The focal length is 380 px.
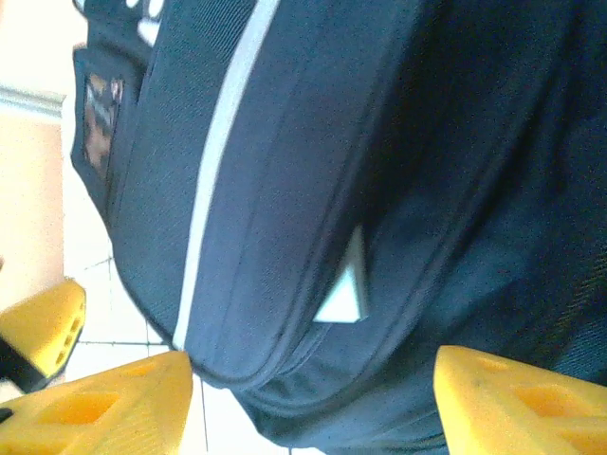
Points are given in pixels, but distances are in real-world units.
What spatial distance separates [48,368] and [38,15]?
1.611 feet

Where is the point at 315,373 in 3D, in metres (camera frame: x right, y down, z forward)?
(0.005, 0.057, 0.149)

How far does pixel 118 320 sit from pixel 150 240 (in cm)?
29.0

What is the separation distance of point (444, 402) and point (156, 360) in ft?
0.221

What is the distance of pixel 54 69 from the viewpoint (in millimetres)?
602

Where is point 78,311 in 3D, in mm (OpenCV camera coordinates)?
(-159, 57, 263)

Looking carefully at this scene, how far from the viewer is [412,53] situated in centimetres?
10.2

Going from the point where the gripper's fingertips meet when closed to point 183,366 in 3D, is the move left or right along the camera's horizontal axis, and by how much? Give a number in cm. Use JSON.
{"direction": "left", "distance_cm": 3.1}

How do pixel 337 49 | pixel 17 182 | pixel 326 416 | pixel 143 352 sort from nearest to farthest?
1. pixel 337 49
2. pixel 326 416
3. pixel 143 352
4. pixel 17 182

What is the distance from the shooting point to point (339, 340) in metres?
0.140

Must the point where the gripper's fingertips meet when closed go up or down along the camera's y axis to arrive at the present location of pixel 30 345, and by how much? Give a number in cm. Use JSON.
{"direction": "down", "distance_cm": 4.2}

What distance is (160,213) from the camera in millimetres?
186

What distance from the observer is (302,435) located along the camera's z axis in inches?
6.17

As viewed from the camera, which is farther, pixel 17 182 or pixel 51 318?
pixel 17 182

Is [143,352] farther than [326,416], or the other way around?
[143,352]

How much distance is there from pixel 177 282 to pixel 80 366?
18.31 inches

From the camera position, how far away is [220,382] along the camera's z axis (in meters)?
0.163

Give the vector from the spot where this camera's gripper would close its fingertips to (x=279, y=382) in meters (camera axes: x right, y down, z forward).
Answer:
(-0.012, 0.031, 0.069)

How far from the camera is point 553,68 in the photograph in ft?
0.326

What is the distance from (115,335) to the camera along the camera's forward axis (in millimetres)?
435

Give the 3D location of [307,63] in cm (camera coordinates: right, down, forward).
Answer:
(0.1, -5.2, 11.5)

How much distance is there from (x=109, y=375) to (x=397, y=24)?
0.110 m

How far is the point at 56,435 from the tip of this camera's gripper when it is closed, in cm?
5.4

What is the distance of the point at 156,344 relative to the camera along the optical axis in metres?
0.359

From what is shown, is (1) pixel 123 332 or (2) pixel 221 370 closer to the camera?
(2) pixel 221 370

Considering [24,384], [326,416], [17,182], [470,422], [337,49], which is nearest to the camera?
[470,422]
